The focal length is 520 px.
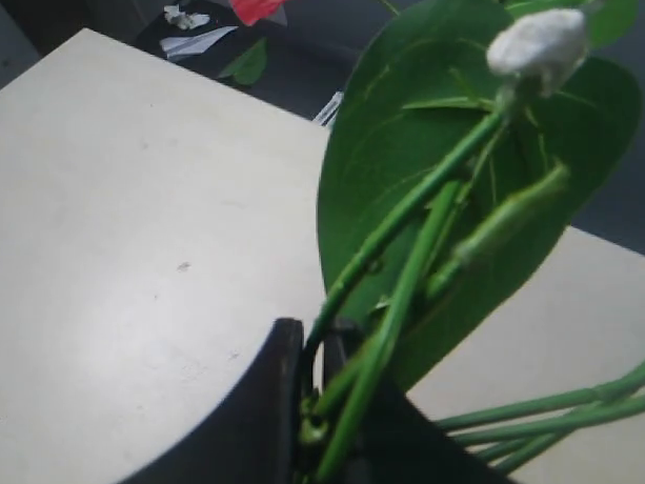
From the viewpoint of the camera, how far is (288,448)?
70 mm

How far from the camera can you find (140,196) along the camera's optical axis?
1.659 ft

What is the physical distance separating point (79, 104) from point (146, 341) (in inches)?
12.94

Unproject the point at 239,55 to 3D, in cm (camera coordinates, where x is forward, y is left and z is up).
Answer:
(87.4, 14.2, 31.9)

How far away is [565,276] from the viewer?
1.287 ft

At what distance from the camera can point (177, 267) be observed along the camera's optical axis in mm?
454

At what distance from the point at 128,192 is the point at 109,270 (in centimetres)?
8.9

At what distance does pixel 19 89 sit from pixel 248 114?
31.3 cm

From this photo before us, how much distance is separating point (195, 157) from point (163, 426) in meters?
0.260

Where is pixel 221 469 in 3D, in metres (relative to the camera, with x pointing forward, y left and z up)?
(0.064, 0.012, -0.027)

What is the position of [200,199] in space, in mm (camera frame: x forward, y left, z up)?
(491, 116, 41)

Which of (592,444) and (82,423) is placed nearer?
(592,444)

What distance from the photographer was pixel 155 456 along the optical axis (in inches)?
14.67

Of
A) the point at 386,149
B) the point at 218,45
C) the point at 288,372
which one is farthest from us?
the point at 218,45

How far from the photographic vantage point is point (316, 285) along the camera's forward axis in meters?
0.422

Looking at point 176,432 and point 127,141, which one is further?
point 127,141

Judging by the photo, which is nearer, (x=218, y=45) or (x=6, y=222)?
(x=6, y=222)

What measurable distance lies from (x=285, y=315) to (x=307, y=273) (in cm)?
4.0

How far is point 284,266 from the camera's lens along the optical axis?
0.436 meters

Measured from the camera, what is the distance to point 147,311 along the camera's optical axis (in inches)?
17.15

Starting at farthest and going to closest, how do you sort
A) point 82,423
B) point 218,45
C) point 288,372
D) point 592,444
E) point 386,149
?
point 218,45, point 82,423, point 592,444, point 386,149, point 288,372

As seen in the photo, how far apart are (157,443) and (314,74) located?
1.954 ft

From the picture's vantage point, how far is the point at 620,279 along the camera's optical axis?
38.4cm
